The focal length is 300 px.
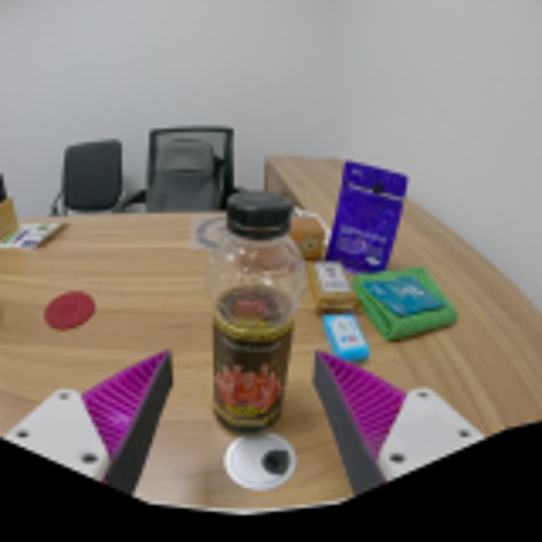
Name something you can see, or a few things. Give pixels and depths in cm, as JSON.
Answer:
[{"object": "bottle", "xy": [259, 316], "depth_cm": 19.5}]

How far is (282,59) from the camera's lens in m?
1.442

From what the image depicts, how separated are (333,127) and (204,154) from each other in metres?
0.895

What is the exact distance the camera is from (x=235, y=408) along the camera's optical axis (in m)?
0.249

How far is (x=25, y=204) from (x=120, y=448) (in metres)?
2.345

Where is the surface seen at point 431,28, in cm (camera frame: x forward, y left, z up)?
(65.5, -62.4, 84.9)

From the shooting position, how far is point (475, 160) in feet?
2.273

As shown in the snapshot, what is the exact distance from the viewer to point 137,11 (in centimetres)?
108.4

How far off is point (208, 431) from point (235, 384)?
9.1 centimetres

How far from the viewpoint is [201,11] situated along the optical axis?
118.2 centimetres

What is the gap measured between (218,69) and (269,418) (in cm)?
177.2

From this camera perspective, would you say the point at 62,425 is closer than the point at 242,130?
Yes

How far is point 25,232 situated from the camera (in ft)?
1.902

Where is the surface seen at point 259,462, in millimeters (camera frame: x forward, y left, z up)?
(245, 7, -189)

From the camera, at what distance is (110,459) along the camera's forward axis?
0.063 metres

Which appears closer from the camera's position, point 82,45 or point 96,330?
point 96,330

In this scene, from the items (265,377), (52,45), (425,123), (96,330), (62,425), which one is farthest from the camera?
(52,45)

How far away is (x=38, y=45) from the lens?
98.1cm
